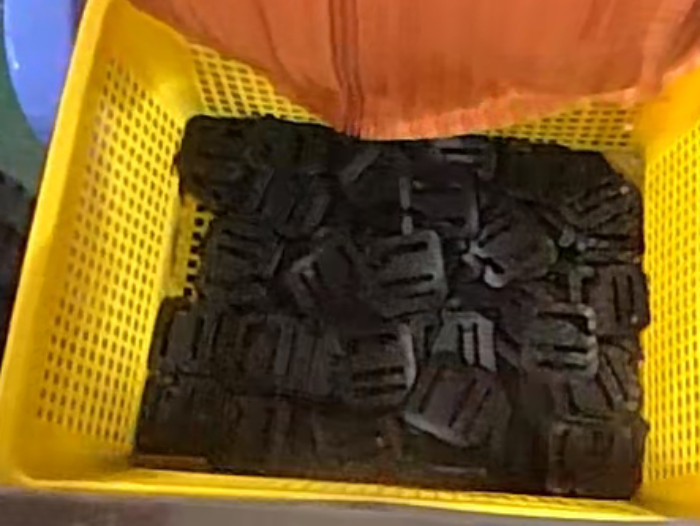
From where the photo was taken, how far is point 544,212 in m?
0.501

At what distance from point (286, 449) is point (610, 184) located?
0.717 ft

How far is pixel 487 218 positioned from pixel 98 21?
8.23 inches

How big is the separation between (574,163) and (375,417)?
17.4 centimetres

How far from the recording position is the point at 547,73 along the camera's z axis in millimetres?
295

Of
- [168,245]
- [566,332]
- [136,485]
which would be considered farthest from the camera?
[168,245]

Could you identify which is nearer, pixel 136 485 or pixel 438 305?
pixel 136 485

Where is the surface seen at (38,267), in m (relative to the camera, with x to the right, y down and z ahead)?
(-0.126, 0.002, 0.416)

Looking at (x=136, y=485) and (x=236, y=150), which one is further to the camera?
(x=236, y=150)

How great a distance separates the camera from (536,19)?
0.868 ft

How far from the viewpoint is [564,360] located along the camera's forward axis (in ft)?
1.538

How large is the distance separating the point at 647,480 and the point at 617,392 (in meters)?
0.045

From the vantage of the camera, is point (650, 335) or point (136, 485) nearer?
point (136, 485)

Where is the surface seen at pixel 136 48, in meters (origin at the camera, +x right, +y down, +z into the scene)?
(-0.101, -0.104, 0.481)

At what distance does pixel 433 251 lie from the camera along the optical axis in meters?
0.487

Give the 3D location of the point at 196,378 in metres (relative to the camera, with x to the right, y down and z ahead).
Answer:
(-0.074, 0.057, 0.493)

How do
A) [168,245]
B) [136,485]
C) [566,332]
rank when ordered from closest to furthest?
1. [136,485]
2. [566,332]
3. [168,245]

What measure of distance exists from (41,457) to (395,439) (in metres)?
0.156

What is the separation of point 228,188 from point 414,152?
0.101m

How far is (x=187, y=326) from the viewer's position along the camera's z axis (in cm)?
50.5

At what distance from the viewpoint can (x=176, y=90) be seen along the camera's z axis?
512mm

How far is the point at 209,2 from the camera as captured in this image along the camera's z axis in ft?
0.930

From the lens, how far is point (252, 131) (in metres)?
0.530
